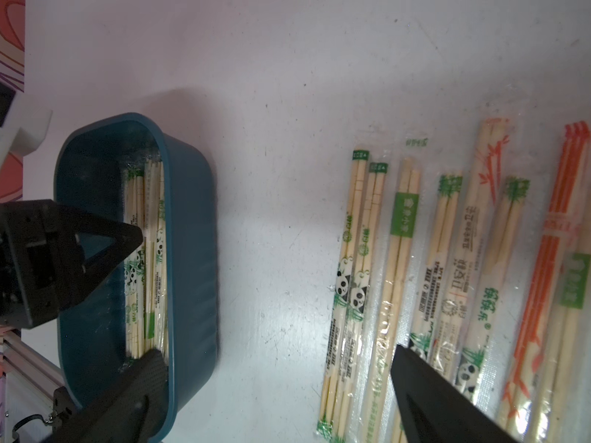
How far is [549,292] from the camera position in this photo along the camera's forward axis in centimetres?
14.2

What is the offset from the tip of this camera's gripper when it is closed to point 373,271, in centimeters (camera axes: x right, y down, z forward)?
(5.9, -1.8, 8.3)

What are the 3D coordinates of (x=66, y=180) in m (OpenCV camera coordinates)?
(-0.235, -0.039, 0.243)

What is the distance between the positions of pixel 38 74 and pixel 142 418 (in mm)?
534

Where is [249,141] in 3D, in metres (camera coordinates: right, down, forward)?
(-0.041, -0.065, 0.217)

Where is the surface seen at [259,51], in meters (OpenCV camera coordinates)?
(-0.032, -0.137, 0.213)

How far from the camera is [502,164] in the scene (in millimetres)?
151

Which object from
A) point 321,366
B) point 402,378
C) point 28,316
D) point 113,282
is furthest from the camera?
point 113,282

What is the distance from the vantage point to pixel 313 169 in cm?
19.5

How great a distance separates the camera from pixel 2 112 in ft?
0.490

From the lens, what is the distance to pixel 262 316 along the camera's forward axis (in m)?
0.214

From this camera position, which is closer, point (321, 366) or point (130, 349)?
point (321, 366)

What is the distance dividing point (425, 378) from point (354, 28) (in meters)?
0.205

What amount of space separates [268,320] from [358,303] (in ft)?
0.260

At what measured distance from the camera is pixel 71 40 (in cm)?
32.9

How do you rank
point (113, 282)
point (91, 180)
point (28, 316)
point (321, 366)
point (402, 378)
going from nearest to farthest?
point (402, 378) → point (28, 316) → point (321, 366) → point (91, 180) → point (113, 282)

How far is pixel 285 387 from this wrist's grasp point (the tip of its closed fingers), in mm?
138

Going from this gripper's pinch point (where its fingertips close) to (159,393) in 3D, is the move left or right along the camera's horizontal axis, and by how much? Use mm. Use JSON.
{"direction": "left", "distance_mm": 40}

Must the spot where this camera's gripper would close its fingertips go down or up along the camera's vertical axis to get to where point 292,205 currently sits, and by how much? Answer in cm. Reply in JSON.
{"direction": "up", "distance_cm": 6.2}

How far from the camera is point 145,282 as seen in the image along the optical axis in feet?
0.859

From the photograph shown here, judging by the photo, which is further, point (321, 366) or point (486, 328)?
point (321, 366)

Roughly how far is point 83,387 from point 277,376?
20.4 cm

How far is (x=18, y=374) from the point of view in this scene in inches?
16.21

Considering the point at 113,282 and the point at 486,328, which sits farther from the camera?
the point at 113,282

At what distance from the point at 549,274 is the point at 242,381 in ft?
0.760

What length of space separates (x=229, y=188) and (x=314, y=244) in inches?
3.65

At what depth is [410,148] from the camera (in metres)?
0.170
